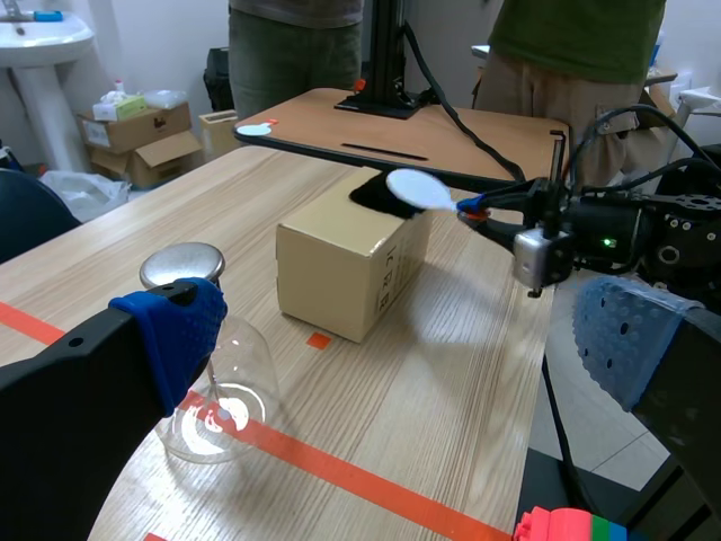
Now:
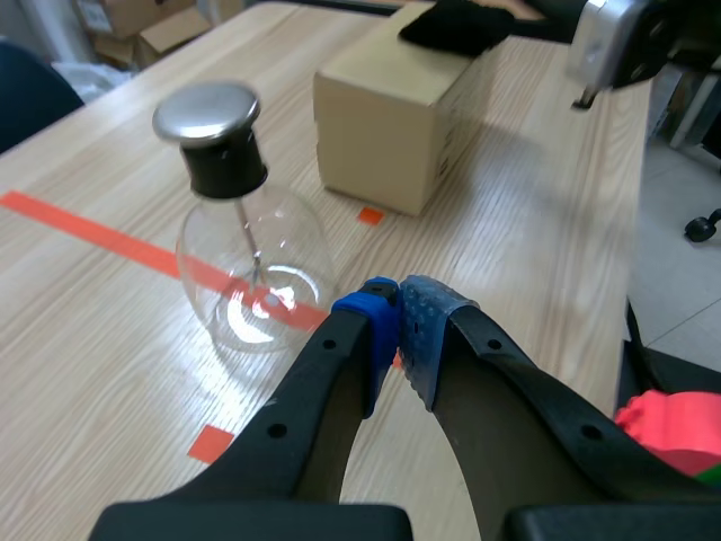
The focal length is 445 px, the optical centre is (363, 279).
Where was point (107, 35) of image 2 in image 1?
[105, 149]
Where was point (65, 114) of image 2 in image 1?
[57, 235]
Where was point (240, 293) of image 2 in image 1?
[195, 407]
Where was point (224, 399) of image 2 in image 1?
[169, 508]
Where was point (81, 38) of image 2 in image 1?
[80, 150]
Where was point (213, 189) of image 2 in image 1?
hidden
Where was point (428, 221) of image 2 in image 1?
[368, 348]
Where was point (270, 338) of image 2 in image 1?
[218, 451]
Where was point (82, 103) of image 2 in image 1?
[74, 222]
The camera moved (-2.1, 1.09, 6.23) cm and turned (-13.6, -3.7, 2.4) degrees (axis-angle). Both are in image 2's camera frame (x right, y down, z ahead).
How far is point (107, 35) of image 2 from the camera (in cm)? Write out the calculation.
In image 1: (105, 149)
Lens distortion: small
Corrected for the turn = (105, 149) rotated by (13.6, 3.7, -2.4) degrees = (111, 43)
Disparity in y = 43 - 35 = 8 px, too small to triangulate
Depth by eye ≈ 189.7 cm
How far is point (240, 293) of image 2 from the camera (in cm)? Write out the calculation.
In image 1: (195, 407)
Lens distortion: small
Corrected for the turn = (195, 407) rotated by (13.6, 3.7, -2.4) degrees = (236, 302)
Disparity in y = 302 - 293 = 9 px, too small to triangulate
Depth by eye ≈ 25.4 cm
